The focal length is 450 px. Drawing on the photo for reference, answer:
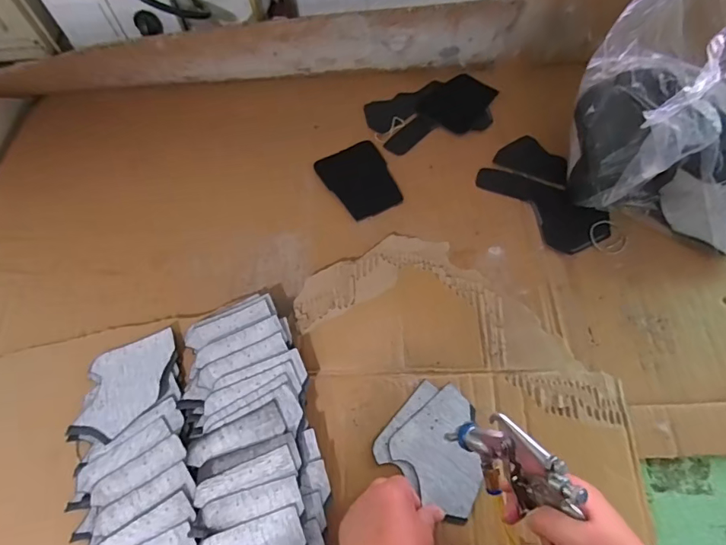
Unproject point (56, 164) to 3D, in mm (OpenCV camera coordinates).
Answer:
(-477, -169, 699)

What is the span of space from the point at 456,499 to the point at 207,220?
0.48 metres

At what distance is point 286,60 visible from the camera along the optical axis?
690 millimetres

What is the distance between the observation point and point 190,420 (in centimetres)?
50.9

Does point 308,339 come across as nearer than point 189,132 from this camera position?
Yes

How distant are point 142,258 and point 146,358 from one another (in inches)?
6.14

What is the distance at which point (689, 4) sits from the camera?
0.57 metres

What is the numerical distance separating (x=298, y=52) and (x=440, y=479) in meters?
0.61

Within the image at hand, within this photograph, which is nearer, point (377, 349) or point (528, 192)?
point (377, 349)

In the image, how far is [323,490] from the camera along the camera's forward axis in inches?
18.47

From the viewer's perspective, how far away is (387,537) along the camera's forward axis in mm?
391

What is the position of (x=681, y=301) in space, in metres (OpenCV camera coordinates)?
(0.397, 0.036, 0.560)

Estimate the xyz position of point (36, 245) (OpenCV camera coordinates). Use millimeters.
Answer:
(-463, -38, 638)

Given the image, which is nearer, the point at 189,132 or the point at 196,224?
the point at 196,224

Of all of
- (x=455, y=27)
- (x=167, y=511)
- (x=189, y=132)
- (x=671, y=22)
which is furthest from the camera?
(x=189, y=132)

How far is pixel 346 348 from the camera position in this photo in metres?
0.55

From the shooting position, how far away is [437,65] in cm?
74.7

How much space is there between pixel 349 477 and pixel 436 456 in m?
0.10

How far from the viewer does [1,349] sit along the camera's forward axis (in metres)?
0.58

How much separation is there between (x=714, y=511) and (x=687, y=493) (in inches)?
1.21

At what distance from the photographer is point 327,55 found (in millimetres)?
686

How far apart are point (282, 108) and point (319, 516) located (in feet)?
1.93

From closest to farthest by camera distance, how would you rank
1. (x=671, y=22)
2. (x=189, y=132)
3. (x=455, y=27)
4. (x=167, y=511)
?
1. (x=167, y=511)
2. (x=671, y=22)
3. (x=455, y=27)
4. (x=189, y=132)
